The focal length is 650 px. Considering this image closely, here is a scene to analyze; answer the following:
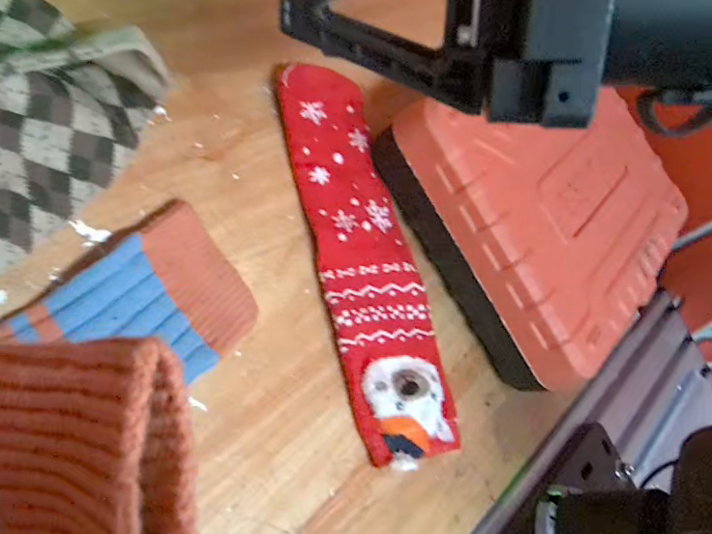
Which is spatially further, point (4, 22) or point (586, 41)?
point (4, 22)

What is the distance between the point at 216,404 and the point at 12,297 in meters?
0.11

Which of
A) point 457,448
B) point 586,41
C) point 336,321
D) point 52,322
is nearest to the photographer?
point 586,41

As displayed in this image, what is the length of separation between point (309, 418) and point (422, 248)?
0.16 metres

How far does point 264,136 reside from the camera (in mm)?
396

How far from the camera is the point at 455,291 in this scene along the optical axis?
0.46m

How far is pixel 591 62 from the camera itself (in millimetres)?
220

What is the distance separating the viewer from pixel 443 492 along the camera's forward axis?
0.41 m

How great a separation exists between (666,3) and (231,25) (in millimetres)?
259

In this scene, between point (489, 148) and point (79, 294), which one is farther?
point (489, 148)

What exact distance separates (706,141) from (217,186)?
0.45 m

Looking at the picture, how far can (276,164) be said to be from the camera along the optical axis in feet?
1.30

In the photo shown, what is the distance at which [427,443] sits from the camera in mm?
390

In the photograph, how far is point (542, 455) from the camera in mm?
482

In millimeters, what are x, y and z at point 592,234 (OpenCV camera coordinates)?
(147, -21, 500)

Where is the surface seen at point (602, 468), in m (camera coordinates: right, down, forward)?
(0.157, 0.129, 0.516)

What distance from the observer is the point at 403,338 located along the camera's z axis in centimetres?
41.3

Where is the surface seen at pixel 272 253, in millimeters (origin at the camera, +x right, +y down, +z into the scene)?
(-49, -7, 372)

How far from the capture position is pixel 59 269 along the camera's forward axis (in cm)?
27.6

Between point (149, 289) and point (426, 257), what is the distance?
0.698 ft

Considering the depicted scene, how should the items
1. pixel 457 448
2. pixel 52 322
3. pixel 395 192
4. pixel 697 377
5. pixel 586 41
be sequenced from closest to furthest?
pixel 586 41 < pixel 52 322 < pixel 457 448 < pixel 395 192 < pixel 697 377

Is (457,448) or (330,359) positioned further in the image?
(457,448)

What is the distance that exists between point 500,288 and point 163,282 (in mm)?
217
